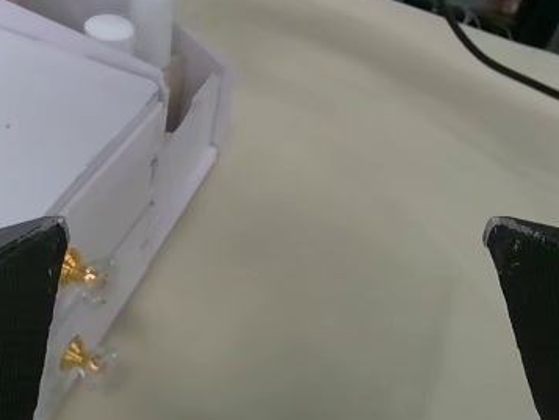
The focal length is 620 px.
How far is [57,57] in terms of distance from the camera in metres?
0.242

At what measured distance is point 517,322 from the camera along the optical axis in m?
0.097

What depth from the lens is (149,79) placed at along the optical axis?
243 mm

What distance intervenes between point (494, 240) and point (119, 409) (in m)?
0.207

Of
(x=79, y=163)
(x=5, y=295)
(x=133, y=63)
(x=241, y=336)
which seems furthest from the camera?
(x=241, y=336)

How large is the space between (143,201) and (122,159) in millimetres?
41

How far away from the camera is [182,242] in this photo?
0.346 m

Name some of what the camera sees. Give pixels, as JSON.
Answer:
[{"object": "bottle caps", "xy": [138, 16]}]

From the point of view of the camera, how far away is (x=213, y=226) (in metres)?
0.359

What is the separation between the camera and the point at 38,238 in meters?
0.086

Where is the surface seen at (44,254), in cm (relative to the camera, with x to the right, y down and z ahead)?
(-3.4, 0.7, 8.8)

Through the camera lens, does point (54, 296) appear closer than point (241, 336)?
Yes

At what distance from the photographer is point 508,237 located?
0.328ft

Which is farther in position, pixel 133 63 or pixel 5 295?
pixel 133 63

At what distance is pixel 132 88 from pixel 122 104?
12mm

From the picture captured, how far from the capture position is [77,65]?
0.240 m

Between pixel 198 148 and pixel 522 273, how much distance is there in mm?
269

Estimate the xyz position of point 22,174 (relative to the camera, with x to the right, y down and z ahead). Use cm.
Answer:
(-8.1, -1.1, 18.9)
